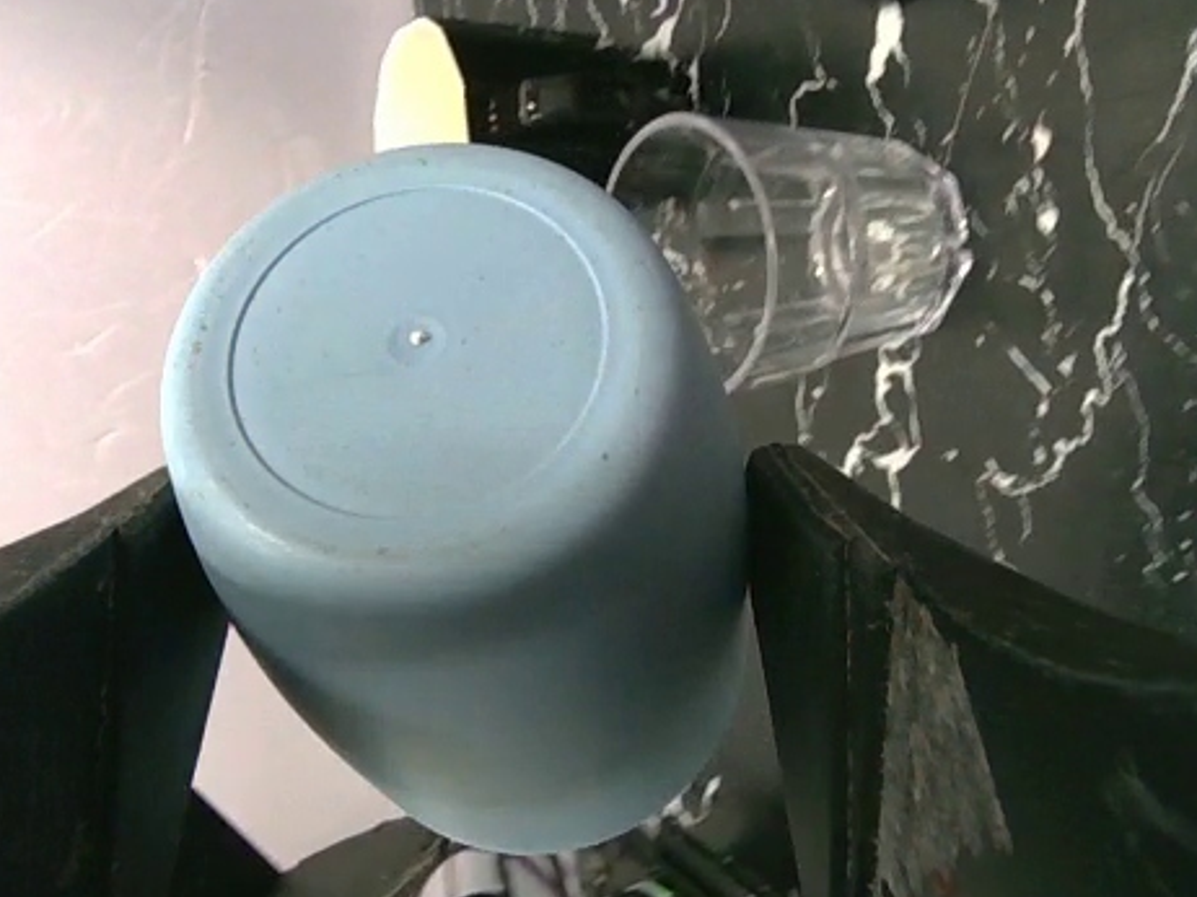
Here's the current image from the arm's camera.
Q: To pick up the blue cup at (457, 442), how wide is it across? No need to be exact. Use a full sentence.
A: Side to side, the width of the blue cup at (457, 442) is about 0.06 m.
Q: What is the real-world size of the blue cup at (457, 442) at its longest? No need to be exact. Use a full sentence.
A: The maximum extent of the blue cup at (457, 442) is roughly 0.10 m.
